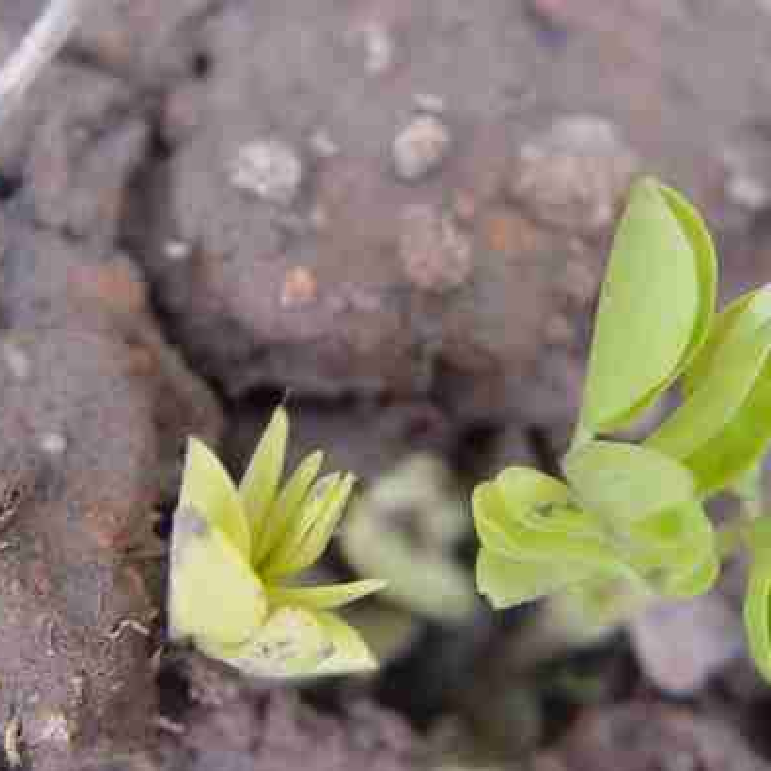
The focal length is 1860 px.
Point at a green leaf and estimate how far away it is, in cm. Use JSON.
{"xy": [646, 308], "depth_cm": 10.5}
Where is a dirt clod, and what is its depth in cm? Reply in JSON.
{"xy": [433, 249], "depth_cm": 13.1}
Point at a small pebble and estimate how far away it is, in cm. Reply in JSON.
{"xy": [574, 173], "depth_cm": 13.6}
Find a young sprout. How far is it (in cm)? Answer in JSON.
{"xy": [719, 441], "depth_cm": 10.9}
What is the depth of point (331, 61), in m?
0.137
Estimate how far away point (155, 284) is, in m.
0.129
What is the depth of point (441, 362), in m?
0.136
